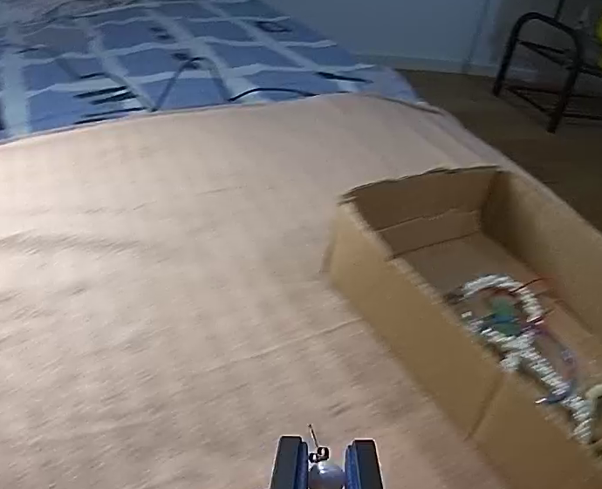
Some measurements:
Which is closest to the camera between pixel (x=202, y=425) and pixel (x=99, y=108)?
pixel (x=202, y=425)
Find how much deeper pixel (x=9, y=99) is than pixel (x=129, y=275) in this image. I need it in centimetres. A rough figure will do. Leave out the unit.
25
Compared with pixel (x=461, y=216), is pixel (x=529, y=412) closer to the camera? Reply YES or NO.
YES.
